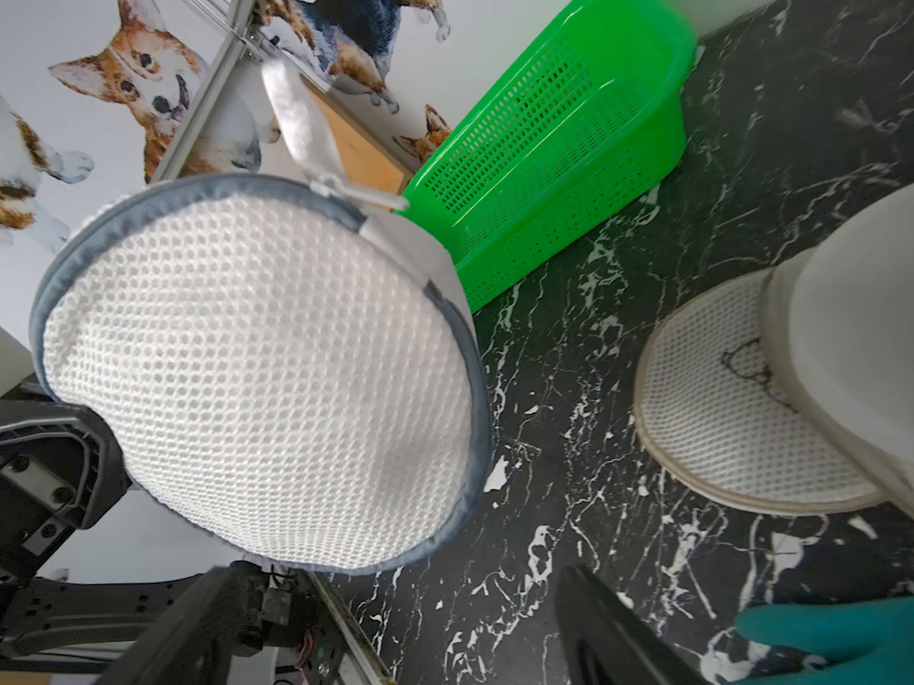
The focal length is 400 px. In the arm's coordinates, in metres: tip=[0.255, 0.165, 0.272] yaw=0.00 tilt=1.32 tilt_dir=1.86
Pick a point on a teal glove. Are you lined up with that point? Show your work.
Teal glove: at (858, 636)
Where the gripper would land, going straight down: (749, 676)
Error right in the picture ≈ 0.055 m
Error up in the picture ≈ 0.010 m
Picture right, in the arm's axes = (cos(yaw), sin(yaw)) = (cos(0.00), sin(0.00)) = (1.000, 0.000)
Picture up, in the arm's axes = (-sin(yaw), cos(yaw)) = (0.000, 1.000)
Move = error right × picture right + error up × picture up = 0.055 × (1.000, 0.000) + 0.010 × (0.000, 1.000) = (0.055, 0.010) m
New position = tip + move = (0.255, 0.165) + (0.055, 0.010) = (0.310, 0.175) m
Length of the move = √(0.055² + 0.010²) = 0.056 m
Lined up (within 0.02 m)? 0.056 ≥ 0.02, so no
